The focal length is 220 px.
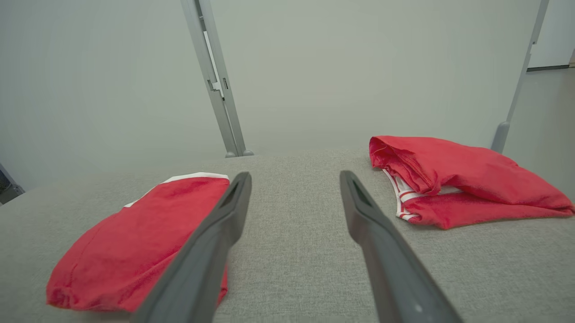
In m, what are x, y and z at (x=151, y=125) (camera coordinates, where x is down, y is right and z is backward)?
(-0.127, -0.489, -0.787)

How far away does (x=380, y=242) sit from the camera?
70 mm

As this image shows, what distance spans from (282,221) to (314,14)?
23.58 inches

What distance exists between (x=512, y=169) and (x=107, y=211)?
1.977 ft

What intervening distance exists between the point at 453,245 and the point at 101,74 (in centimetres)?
98.9

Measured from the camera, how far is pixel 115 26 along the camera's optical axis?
2.101ft

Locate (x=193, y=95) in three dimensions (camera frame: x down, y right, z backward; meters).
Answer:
(-0.217, -0.316, -0.737)

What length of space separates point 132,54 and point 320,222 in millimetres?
781

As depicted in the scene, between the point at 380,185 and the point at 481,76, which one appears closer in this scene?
the point at 380,185

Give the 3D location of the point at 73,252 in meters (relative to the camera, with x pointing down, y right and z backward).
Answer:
(0.093, -0.216, -0.214)

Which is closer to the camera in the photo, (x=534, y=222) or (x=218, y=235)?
(x=218, y=235)

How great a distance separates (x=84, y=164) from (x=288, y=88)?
86.4 cm

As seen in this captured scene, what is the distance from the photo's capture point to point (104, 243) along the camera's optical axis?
0.23m

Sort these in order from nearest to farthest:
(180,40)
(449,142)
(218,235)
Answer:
(218,235), (449,142), (180,40)

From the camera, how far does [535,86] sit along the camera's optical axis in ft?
2.33

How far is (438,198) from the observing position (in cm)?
26.5

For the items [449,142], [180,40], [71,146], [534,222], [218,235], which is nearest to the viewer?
[218,235]

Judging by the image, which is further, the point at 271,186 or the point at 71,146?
the point at 71,146

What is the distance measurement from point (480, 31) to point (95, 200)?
103.8 cm

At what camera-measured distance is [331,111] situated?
74.9 cm

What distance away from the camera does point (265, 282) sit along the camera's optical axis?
218mm

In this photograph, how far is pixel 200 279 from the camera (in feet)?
0.20

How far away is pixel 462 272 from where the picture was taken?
19.9cm
